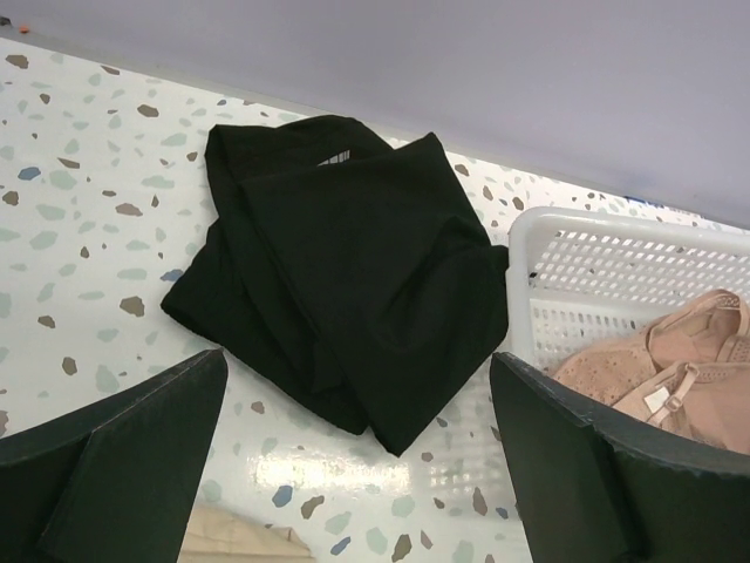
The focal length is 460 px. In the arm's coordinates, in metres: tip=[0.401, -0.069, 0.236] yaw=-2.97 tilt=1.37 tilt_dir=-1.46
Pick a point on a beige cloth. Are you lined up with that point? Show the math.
Beige cloth: at (217, 536)
Spot straight below the gripper: (279, 461)
Gap right in the image ≈ -0.036 m
Gap up in the image ≈ -0.049 m
Image right, in the arm's axes = (cos(yaw), sin(yaw)) = (cos(-2.97), sin(-2.97)) = (-0.985, -0.171)
Image up, in the arm's axes = (-sin(yaw), cos(yaw)) = (0.171, -0.985)
Move = gap right × image right + gap up × image up = -0.036 × (-0.985, -0.171) + (-0.049) × (0.171, -0.985) = (0.027, 0.054) m
Target = tip + move = (0.401, -0.069) + (0.027, 0.054) = (0.428, -0.015) m
Length of the move = √(0.027² + 0.054²) = 0.060 m
Lined up (within 0.02 m)? 0.060 ≥ 0.02, so no
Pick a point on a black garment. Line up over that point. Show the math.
Black garment: at (347, 278)
Spot straight below the gripper: (279, 461)
Gap right in the image ≈ 0.031 m
Gap up in the image ≈ 0.129 m
Image right, in the arm's axes = (cos(yaw), sin(yaw)) = (cos(-2.97), sin(-2.97)) = (-0.985, -0.171)
Image up, in the arm's axes = (-sin(yaw), cos(yaw)) = (0.171, -0.985)
Move = gap right × image right + gap up × image up = 0.031 × (-0.985, -0.171) + 0.129 × (0.171, -0.985) = (-0.008, -0.132) m
Target = tip + move = (0.401, -0.069) + (-0.008, -0.132) = (0.393, -0.201) m
Length of the move = √((-0.008)² + (-0.132)²) = 0.132 m
Lined up before the move (within 0.02 m)? 0.132 ≥ 0.02, so no
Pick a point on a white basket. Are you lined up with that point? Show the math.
White basket: at (590, 276)
Spot straight below the gripper: (279, 461)
Gap right in the image ≈ 0.286 m
Gap up in the image ≈ 0.184 m
Image right, in the arm's axes = (cos(yaw), sin(yaw)) = (cos(-2.97), sin(-2.97)) = (-0.985, -0.171)
Image up, in the arm's axes = (-sin(yaw), cos(yaw)) = (0.171, -0.985)
Move = gap right × image right + gap up × image up = 0.286 × (-0.985, -0.171) + 0.184 × (0.171, -0.985) = (-0.250, -0.230) m
Target = tip + move = (0.401, -0.069) + (-0.250, -0.230) = (0.151, -0.299) m
Length of the move = √((-0.250)² + (-0.230)²) = 0.340 m
Lined up (within 0.02 m)? 0.340 ≥ 0.02, so no
